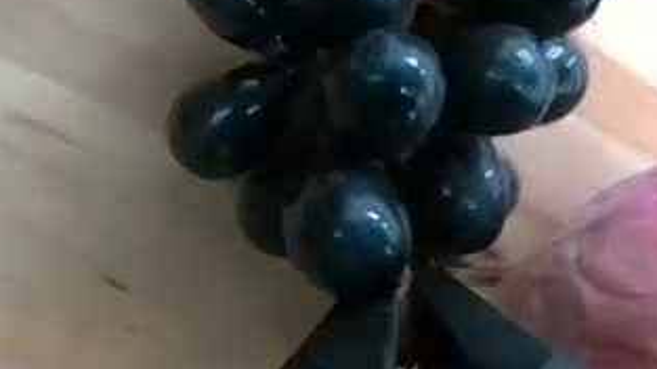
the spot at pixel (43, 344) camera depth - 10.7 cm.
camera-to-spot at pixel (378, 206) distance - 9.0 cm.
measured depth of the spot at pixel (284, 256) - 11.1 cm.
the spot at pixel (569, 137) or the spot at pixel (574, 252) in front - The spot at pixel (574, 252).
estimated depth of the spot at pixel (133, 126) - 11.3 cm.
